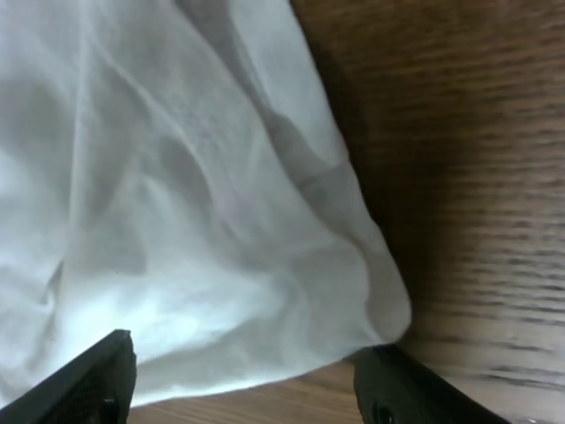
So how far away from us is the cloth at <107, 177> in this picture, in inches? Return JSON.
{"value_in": 4.3}

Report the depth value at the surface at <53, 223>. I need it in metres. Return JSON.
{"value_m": 0.126}

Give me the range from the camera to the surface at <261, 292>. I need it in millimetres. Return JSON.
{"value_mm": 103}

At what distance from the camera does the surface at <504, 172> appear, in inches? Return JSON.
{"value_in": 3.1}

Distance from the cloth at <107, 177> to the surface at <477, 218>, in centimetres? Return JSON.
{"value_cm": 9.6}

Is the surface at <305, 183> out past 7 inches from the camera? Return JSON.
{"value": false}

